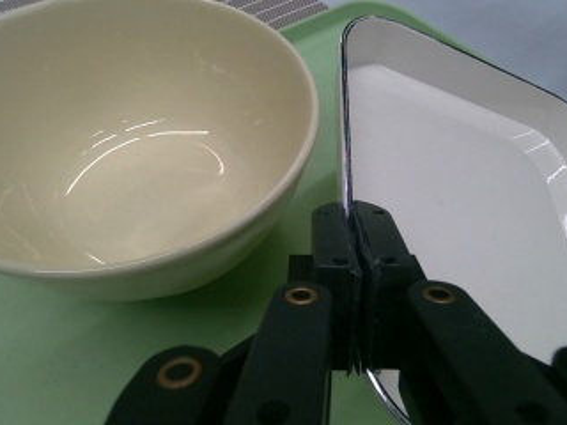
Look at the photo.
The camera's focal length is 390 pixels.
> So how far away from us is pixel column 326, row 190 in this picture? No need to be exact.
Close to 19 centimeters.
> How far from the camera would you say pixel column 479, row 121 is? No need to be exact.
About 20 centimeters.
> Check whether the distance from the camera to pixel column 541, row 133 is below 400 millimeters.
yes
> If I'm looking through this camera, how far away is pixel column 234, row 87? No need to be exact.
Its depth is about 17 centimeters.
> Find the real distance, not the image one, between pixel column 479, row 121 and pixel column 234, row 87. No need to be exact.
My estimate is 13 centimeters.
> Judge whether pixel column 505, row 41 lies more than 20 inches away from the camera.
no
